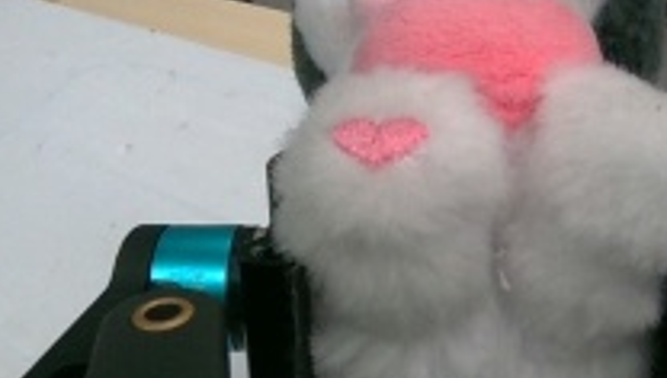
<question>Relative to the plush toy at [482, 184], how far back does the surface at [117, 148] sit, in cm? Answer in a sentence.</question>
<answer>The surface at [117, 148] is farther from the camera than the plush toy at [482, 184] by 32.3 centimeters.</answer>
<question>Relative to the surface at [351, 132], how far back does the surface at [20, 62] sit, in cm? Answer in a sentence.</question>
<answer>The surface at [20, 62] is farther from the camera than the surface at [351, 132] by 41.3 centimeters.</answer>
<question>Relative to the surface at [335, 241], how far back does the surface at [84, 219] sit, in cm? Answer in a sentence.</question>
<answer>The surface at [84, 219] is farther from the camera than the surface at [335, 241] by 28.4 centimeters.</answer>
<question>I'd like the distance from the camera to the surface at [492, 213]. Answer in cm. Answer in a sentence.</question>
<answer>The estimated depth of the surface at [492, 213] from the camera is 7.6 centimeters.</answer>
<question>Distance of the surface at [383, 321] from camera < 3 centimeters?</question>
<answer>no</answer>
